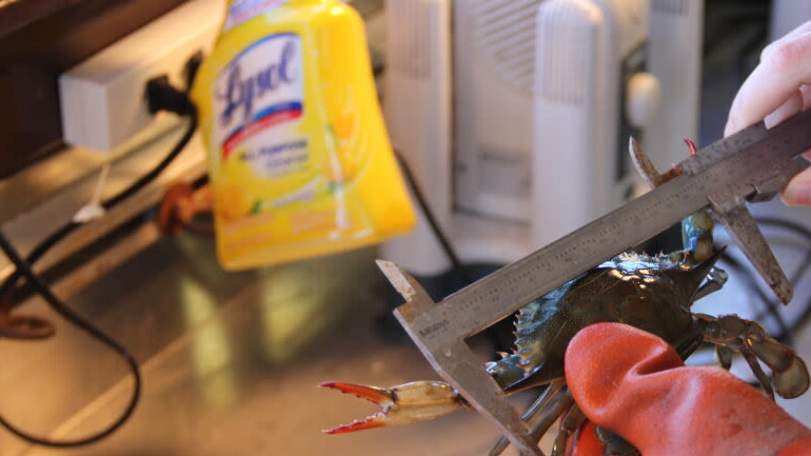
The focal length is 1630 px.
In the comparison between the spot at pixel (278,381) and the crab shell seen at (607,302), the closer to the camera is the crab shell seen at (607,302).
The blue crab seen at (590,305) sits 75.9 cm from the camera.
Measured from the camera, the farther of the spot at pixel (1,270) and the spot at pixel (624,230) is the spot at pixel (1,270).
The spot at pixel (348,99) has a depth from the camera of 96.3 cm.
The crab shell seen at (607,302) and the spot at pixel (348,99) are 27.3 cm apart.
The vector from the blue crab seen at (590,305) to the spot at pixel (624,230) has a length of 4.8 cm.
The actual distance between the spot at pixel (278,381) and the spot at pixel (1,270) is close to 22.6 cm.
